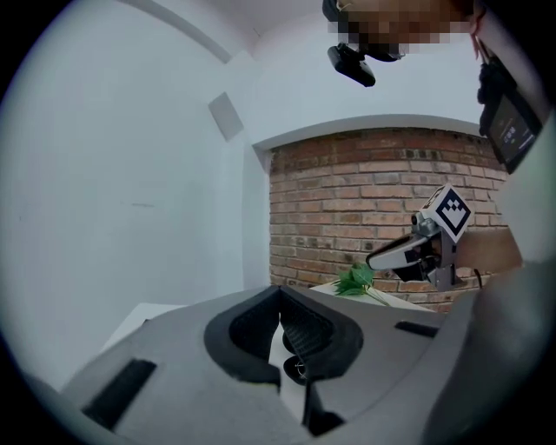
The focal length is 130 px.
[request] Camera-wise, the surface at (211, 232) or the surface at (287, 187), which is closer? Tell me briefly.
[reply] The nearer one is the surface at (211, 232).
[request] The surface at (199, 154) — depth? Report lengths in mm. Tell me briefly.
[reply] Its depth is about 533 mm.
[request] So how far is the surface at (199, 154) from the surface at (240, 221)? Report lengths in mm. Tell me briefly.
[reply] approx 384 mm
